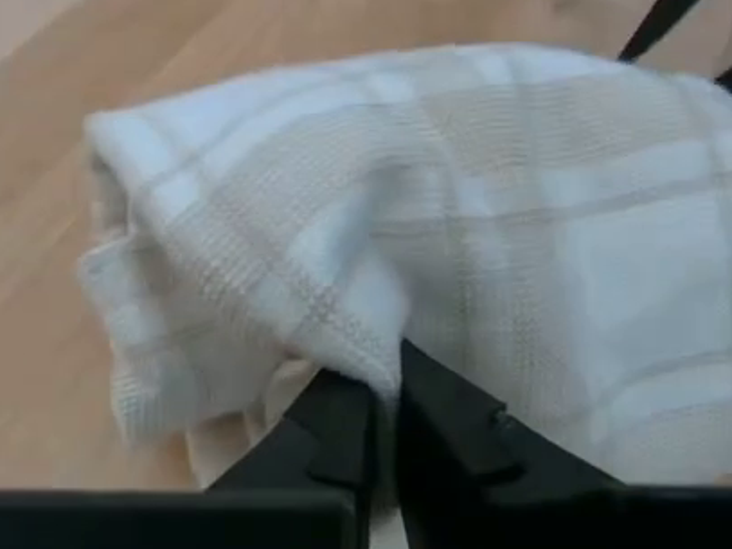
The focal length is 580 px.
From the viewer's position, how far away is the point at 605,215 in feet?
0.432

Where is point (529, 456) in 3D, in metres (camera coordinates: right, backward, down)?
(0.017, -0.064, 0.020)

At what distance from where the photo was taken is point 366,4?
0.846 ft

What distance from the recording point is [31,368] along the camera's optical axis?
0.540 feet

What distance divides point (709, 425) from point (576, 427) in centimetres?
3.8

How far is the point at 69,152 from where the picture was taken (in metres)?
0.197

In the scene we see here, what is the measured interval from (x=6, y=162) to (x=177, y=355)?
0.117 m

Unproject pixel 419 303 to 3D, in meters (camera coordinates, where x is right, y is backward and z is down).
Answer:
(0.010, -0.117, 0.006)

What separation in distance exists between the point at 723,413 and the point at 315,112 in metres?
0.119

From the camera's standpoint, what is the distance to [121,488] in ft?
0.514

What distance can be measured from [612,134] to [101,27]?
0.195 metres

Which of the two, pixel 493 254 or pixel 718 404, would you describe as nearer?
pixel 493 254

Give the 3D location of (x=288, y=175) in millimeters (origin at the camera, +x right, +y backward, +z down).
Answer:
(-14, -106, -18)

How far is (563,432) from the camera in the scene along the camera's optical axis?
0.129m

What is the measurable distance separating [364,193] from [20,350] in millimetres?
124

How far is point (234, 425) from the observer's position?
154 millimetres

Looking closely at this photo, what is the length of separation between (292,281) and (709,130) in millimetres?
110

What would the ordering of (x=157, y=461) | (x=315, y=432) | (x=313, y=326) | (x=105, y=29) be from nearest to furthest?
(x=315, y=432)
(x=313, y=326)
(x=157, y=461)
(x=105, y=29)

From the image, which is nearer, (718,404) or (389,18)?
(718,404)

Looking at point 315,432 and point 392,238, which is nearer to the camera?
point 315,432

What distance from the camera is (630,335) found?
0.440 ft

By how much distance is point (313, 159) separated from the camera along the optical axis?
0.109 meters

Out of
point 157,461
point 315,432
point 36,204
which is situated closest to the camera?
point 315,432
